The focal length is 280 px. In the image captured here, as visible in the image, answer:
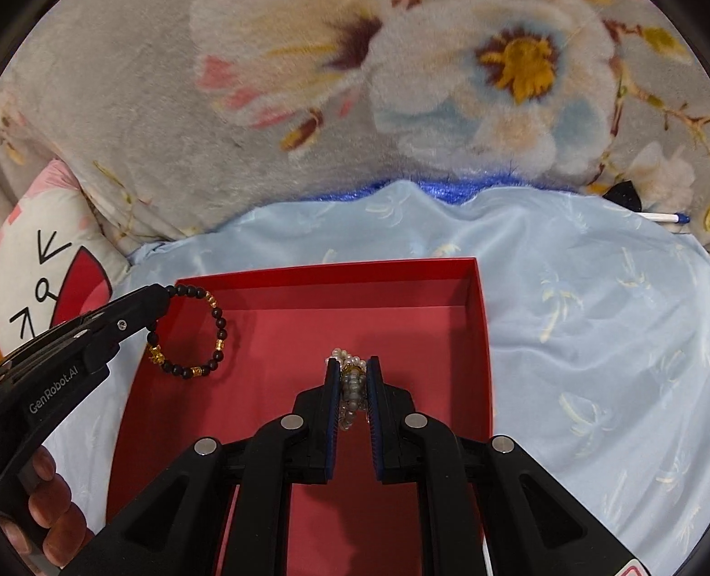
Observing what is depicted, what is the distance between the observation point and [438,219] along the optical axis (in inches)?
8.10

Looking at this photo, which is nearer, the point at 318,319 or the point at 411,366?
the point at 411,366

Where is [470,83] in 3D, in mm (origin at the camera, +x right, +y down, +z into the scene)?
(88, -157, 160)

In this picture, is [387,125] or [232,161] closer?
[387,125]

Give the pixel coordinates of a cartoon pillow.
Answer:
(43, 275)

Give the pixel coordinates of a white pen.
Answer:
(662, 217)

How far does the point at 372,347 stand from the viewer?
18.9 centimetres

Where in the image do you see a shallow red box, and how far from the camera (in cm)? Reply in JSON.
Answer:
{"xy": [325, 277], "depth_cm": 18.6}

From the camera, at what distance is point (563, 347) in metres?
0.147

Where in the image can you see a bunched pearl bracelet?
[350,393]

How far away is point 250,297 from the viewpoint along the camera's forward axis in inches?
8.65

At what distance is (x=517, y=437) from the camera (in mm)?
130

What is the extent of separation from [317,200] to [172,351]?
211mm

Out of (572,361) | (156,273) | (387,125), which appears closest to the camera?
(572,361)

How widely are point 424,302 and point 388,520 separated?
0.144 metres

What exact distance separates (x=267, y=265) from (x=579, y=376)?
268mm

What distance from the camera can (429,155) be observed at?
0.766 feet

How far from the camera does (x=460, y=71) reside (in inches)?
6.00

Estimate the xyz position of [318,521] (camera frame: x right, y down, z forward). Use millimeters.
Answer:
(-22, 140, 125)

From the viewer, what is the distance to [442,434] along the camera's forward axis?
65mm

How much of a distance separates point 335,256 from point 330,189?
4.02 inches
